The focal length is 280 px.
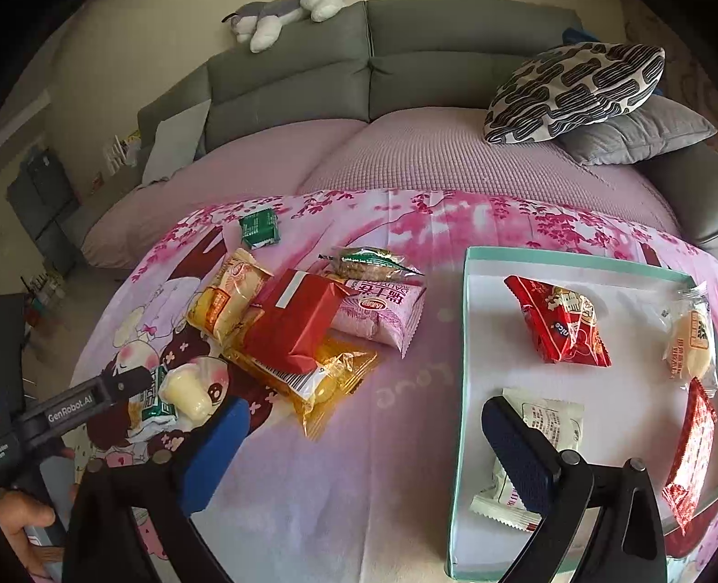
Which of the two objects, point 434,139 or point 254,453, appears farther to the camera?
point 434,139

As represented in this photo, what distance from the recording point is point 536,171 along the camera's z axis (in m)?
0.339

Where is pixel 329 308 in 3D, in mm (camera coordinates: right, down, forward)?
(-19, 11, 179)

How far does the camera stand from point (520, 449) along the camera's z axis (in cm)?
6.8

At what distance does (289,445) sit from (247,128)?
3.714 feet

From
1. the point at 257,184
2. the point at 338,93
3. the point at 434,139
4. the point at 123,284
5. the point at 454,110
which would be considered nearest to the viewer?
the point at 123,284

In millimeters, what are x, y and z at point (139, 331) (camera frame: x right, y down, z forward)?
(-271, 42, 266)

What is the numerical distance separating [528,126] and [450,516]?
0.532 m

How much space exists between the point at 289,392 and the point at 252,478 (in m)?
0.074

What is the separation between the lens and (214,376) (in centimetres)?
22.2

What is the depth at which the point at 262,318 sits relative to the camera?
17.3cm

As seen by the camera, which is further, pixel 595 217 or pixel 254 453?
pixel 595 217

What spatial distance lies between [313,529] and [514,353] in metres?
0.184

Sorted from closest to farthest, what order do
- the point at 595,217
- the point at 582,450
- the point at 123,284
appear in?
1. the point at 582,450
2. the point at 595,217
3. the point at 123,284

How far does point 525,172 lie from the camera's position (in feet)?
1.125

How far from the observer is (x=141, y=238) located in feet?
2.264

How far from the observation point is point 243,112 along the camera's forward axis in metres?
0.896

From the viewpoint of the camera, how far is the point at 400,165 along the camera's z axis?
41.4 cm

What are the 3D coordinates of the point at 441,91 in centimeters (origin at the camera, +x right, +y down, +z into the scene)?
(24.7, -62.0, 67.3)

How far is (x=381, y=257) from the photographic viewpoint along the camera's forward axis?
8.22 inches

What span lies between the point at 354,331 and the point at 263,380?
7.9 cm

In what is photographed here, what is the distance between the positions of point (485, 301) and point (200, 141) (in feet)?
4.385

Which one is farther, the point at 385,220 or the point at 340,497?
the point at 385,220
